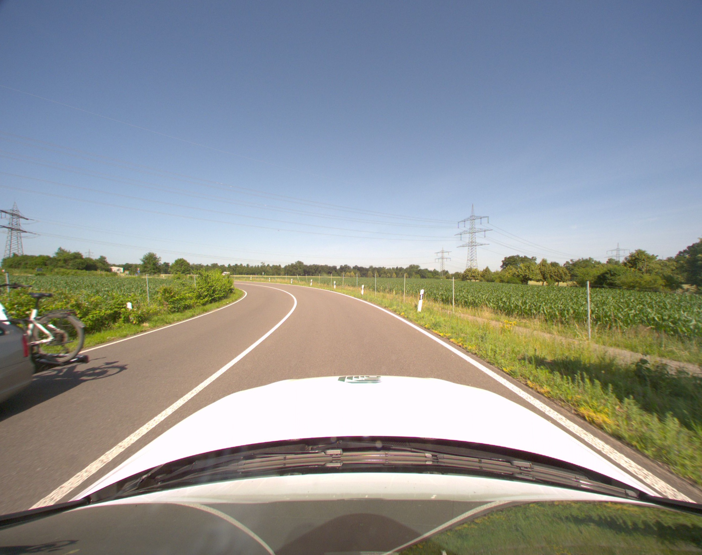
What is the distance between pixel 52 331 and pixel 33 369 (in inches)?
20.7

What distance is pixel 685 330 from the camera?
31.1 ft

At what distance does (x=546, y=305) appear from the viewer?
1459cm

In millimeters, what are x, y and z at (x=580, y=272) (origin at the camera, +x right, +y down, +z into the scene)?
(35971, -495, 42056)

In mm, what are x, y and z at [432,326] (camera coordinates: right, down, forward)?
(2196, 1443, 7565)

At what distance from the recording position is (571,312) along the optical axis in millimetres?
12633

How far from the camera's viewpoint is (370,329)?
7.59m

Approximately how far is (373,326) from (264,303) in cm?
1141

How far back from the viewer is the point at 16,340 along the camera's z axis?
321 cm

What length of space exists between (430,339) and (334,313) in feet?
18.7

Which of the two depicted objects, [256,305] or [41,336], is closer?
[41,336]

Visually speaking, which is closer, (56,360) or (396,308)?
(56,360)

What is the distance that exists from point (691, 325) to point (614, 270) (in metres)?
36.9

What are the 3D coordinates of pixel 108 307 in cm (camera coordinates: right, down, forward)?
(-435, 55, 462)

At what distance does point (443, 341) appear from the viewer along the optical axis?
603 cm

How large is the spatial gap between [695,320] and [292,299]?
20115 mm

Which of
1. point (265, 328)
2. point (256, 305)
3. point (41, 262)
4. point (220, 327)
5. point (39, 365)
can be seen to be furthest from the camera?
point (41, 262)

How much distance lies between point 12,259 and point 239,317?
118 meters

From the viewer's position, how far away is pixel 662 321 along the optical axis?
9515 mm

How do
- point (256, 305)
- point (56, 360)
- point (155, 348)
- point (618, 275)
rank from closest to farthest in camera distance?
point (56, 360) → point (155, 348) → point (256, 305) → point (618, 275)

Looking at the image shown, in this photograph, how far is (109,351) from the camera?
15.9 ft

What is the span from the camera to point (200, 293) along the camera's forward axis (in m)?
16.8

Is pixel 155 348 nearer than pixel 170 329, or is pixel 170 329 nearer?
pixel 155 348
